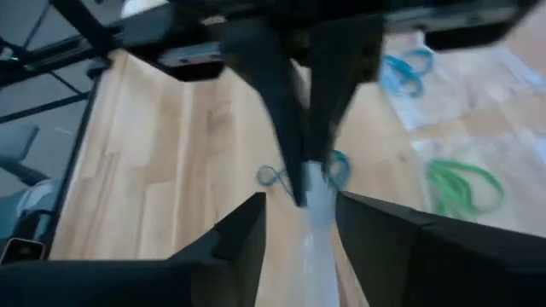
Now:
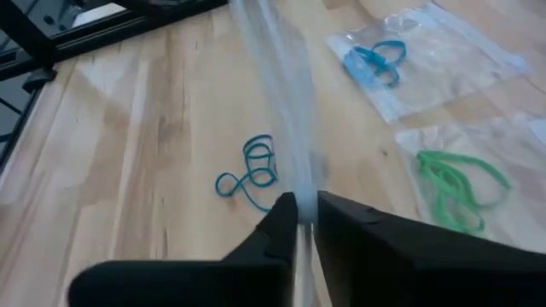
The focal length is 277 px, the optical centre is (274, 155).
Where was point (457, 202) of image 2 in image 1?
[458, 205]
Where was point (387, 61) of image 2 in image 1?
[413, 71]
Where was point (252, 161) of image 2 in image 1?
hidden
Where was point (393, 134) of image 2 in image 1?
[411, 142]
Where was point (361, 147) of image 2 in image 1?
[382, 151]
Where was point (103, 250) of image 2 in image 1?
[168, 224]
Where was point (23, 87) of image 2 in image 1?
[87, 74]
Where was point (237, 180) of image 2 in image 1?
[276, 172]
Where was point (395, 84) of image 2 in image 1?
[418, 94]
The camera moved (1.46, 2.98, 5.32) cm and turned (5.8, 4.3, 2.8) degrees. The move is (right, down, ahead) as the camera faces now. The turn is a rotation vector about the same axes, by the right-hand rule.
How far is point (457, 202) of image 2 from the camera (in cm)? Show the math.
Match in image 1: (458, 205)
Lens distortion: small
With the camera's turn undone = (458, 205) rotated by (-5.8, -4.3, -2.8) degrees = (436, 223)
Disparity in x = 436 - 457 = -21 px
Pixels from centre = 436 - 274 = 162 px
Depth = (focal length * move right - pixels from centre * move ahead) / disparity = (277 * 1.46 - 162 * 5.32) / (-21) = (404.42 - 861.84) / (-21) = -457.42 / (-21) = 21.8 cm
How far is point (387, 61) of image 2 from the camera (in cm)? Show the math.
Match in image 1: (413, 71)
Lens distortion: small
With the camera's turn undone = (413, 71) rotated by (-5.8, -4.3, -2.8) degrees = (381, 97)
Disparity in y = 97 - 61 = 36 px
Pixels from centre = 97 - 155 = -58 px
Depth = (focal length * move down - pixels from centre * move ahead) / disparity = (277 * 2.98 - (-58) * 5.32) / 36 = (825.46 - (-308.56)) / 36 = 1134.02 / 36 = 31.5 cm
